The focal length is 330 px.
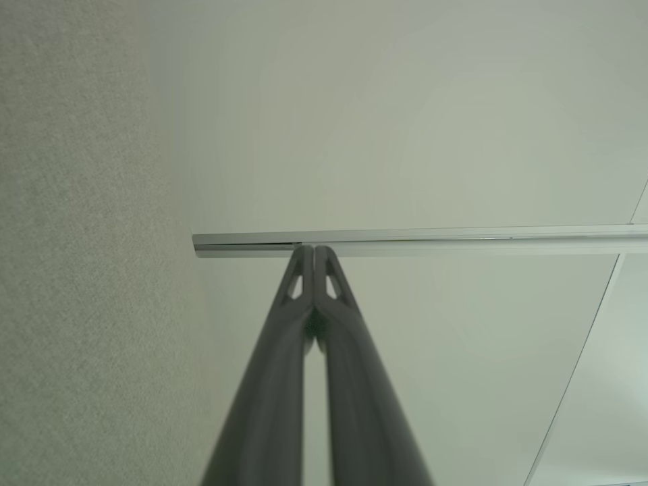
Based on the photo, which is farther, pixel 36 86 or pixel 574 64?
pixel 574 64

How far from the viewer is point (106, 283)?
9.24 inches

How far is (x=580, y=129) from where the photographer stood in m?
0.629

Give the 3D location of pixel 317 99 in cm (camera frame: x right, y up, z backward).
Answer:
(-1.1, 27.0, -60.9)

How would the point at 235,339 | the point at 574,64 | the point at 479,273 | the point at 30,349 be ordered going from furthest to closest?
1. the point at 235,339
2. the point at 479,273
3. the point at 574,64
4. the point at 30,349

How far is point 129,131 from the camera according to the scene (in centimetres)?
27.5

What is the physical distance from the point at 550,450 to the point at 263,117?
4.001ft

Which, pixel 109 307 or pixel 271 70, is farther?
pixel 271 70

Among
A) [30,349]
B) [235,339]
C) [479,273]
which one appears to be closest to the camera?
[30,349]

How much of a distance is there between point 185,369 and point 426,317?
0.623m

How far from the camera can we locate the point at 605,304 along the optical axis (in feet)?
2.523

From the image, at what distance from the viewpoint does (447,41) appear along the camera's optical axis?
1.851 feet

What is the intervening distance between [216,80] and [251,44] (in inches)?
3.57

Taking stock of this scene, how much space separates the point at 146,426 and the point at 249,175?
495 mm

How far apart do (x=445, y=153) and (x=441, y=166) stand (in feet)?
0.085

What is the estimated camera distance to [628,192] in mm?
686

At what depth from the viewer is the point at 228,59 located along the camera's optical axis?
22.81 inches

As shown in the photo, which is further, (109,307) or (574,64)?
(574,64)

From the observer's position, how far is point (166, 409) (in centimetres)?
31.1

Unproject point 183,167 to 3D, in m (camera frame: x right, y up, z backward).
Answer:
(-0.285, 0.156, -0.666)

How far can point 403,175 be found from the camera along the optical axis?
0.674 meters

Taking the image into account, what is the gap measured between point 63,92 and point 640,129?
915 mm

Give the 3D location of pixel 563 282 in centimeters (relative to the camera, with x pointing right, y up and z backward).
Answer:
(57.3, -9.4, -78.0)
